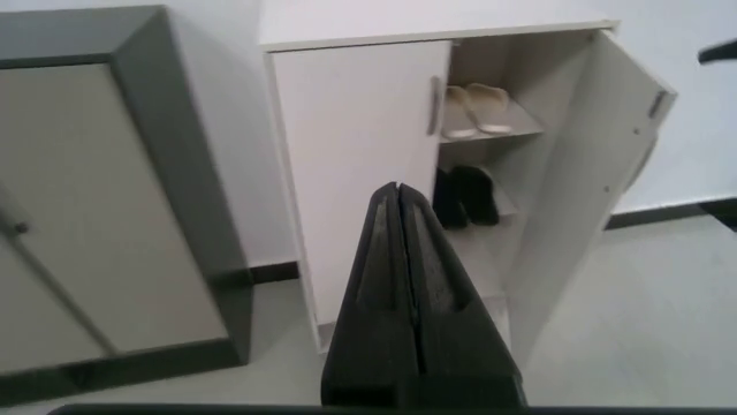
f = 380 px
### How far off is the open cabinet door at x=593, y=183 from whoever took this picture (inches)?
It's about 23.7in away.

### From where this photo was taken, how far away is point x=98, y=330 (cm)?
Roughly 76.8cm.

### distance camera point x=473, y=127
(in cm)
That's 70.2cm.

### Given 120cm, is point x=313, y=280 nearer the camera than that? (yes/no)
Yes

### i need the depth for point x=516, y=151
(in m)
Its depth is about 0.827m.

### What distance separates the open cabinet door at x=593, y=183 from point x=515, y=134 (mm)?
They're about 161mm apart.

